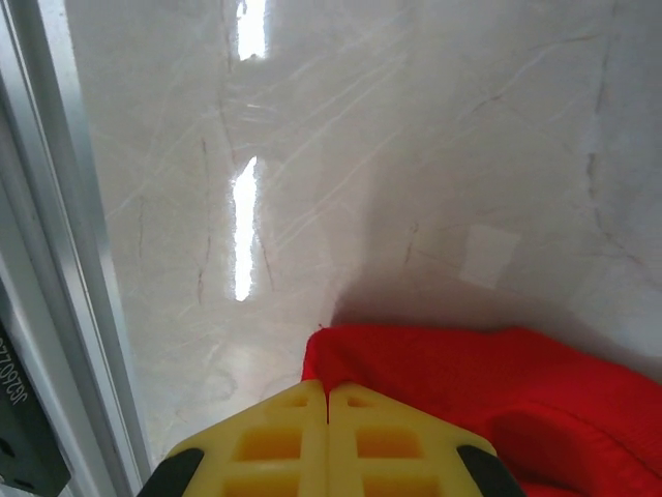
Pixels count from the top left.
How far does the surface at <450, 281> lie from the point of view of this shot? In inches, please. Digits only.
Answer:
3.5
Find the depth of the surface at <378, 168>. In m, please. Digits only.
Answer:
0.078
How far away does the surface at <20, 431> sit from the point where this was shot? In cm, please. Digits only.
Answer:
16.9
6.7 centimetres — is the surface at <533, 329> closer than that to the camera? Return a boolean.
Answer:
False
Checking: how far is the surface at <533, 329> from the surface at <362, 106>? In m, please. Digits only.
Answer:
0.061
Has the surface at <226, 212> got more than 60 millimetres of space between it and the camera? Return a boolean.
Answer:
True
